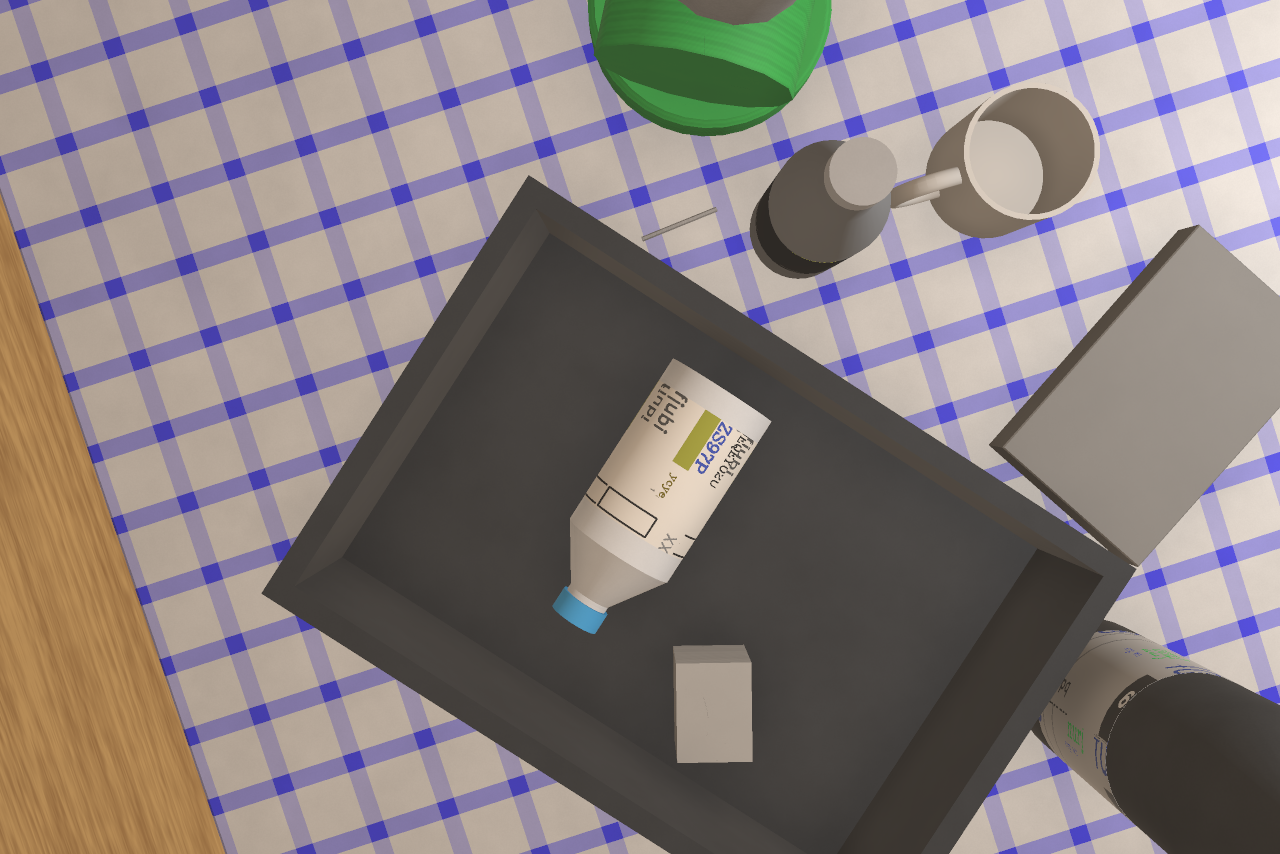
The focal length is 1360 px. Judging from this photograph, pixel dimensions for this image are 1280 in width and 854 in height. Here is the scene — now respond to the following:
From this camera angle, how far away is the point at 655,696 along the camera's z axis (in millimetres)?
833

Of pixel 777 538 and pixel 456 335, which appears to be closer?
pixel 456 335

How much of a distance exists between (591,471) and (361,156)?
237 mm

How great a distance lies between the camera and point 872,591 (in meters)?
0.831

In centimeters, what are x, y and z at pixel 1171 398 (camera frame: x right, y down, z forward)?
(31.3, -1.7, 79.9)

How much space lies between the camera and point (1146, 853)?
0.841 metres

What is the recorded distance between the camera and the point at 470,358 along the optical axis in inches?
32.48

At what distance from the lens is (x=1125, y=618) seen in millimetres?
836

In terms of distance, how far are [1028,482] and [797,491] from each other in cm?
14.2

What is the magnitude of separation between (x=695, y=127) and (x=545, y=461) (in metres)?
0.219

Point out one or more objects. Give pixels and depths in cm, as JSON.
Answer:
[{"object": "box", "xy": [1154, 397], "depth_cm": 79.9}, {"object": "block", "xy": [712, 704], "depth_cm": 78.1}]

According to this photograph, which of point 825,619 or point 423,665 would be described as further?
point 825,619

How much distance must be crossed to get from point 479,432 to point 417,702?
0.561ft

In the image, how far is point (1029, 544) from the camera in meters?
0.831

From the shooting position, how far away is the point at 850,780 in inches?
32.89

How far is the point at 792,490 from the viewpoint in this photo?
0.829 meters

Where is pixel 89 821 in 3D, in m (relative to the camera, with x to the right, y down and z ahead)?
(-0.684, 0.490, 1.686)
